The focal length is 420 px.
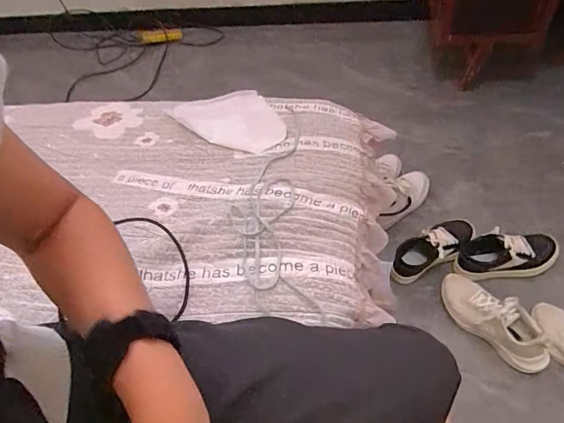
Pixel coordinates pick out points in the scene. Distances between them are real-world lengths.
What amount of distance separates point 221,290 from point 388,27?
172.2cm

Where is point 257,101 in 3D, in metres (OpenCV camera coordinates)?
(-0.047, -0.212, 0.801)

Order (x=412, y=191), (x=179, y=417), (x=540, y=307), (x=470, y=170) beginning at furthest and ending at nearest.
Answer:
(x=470, y=170), (x=412, y=191), (x=540, y=307), (x=179, y=417)

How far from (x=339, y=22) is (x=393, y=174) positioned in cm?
110.0

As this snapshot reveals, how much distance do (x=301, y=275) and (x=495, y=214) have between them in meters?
0.866

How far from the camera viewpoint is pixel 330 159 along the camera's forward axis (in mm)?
713

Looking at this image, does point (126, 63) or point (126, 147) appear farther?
point (126, 63)

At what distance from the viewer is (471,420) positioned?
0.826 metres

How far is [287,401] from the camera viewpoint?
16.01 inches

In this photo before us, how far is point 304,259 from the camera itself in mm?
593

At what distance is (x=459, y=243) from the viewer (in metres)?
1.043

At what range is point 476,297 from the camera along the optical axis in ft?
3.072

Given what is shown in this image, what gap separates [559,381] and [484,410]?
0.592ft

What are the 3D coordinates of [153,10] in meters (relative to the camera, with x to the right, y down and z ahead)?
(-0.563, -0.878, 1.815)

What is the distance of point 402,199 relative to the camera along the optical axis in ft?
3.732

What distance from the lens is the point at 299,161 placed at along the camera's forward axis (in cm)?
69.7

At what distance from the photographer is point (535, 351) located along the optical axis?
839mm

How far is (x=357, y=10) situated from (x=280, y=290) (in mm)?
1707

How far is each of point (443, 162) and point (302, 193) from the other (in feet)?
3.012

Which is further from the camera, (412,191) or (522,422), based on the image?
(412,191)

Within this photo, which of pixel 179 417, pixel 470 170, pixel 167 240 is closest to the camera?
pixel 179 417

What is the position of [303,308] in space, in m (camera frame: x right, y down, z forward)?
(0.028, 0.128, 0.546)
